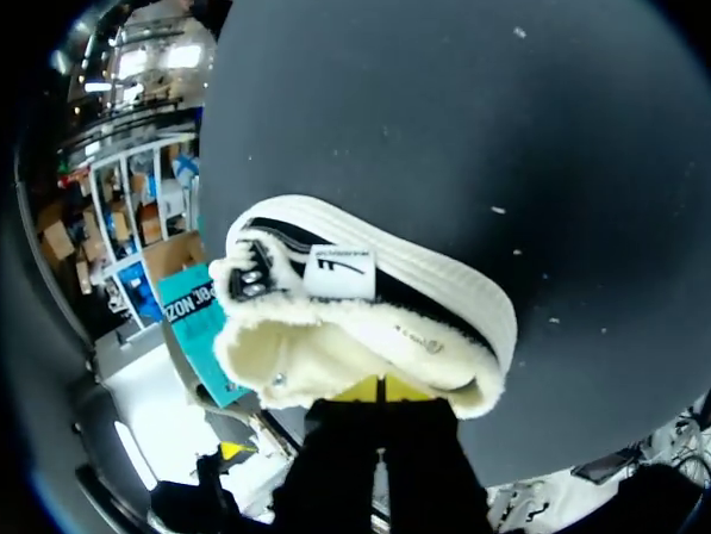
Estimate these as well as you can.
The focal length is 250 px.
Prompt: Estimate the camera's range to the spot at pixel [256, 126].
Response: 21.6 centimeters

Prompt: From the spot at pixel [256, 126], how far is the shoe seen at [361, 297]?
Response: 21.6 centimeters

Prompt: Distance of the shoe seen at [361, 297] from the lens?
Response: 12.1 centimeters

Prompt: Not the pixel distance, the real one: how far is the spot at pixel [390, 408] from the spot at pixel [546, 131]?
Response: 13.2 centimeters

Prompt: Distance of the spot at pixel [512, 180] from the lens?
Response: 9.5 centimeters

